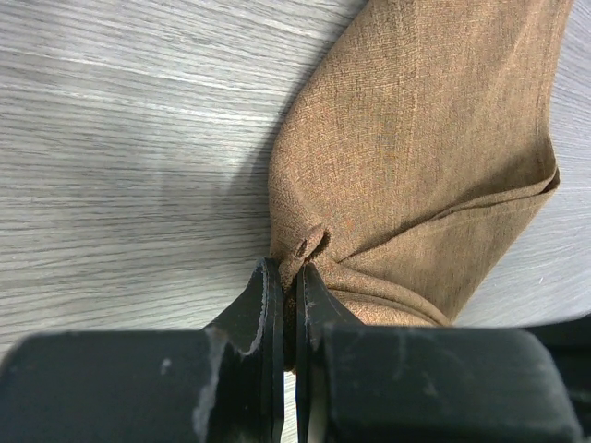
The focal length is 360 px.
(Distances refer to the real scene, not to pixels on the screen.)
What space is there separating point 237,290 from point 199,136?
0.237ft

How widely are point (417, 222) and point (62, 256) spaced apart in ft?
0.600

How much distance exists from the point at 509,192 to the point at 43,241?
280mm

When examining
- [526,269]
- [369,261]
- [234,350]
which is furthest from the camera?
[526,269]

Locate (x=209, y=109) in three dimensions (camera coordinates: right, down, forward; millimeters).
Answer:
(-33, -43, 136)

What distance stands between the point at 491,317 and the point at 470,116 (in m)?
0.223

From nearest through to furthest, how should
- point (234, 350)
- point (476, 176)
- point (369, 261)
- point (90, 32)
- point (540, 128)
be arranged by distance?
point (234, 350) → point (90, 32) → point (369, 261) → point (476, 176) → point (540, 128)

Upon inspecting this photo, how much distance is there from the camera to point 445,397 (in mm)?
30

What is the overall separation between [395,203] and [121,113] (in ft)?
0.471

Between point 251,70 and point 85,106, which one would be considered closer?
point 85,106

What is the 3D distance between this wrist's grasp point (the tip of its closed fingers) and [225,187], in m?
0.042

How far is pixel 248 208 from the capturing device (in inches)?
6.25

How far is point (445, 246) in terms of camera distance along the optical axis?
9.52 inches

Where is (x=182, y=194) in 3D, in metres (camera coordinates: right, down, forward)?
(-0.044, -0.011, 0.140)

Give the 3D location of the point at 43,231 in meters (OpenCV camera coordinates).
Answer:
(-0.083, 0.003, 0.117)

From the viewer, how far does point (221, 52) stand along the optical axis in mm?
132

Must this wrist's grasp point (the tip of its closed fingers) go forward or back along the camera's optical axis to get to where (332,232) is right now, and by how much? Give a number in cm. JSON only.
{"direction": "forward", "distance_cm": 2.9}

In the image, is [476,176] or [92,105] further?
[476,176]

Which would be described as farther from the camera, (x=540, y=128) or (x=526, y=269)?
(x=526, y=269)

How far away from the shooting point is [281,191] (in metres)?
0.151

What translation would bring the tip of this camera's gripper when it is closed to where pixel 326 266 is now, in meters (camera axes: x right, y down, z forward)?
(0.018, 0.003, 0.032)

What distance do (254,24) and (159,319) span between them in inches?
4.85

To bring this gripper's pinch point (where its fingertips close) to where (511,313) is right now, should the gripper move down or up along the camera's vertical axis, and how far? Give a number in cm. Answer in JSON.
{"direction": "down", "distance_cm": 7.6}

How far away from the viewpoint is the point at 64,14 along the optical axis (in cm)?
10.4

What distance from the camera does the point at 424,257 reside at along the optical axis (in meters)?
0.232

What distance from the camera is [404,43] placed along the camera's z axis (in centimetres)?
17.0

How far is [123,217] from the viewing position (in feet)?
0.427
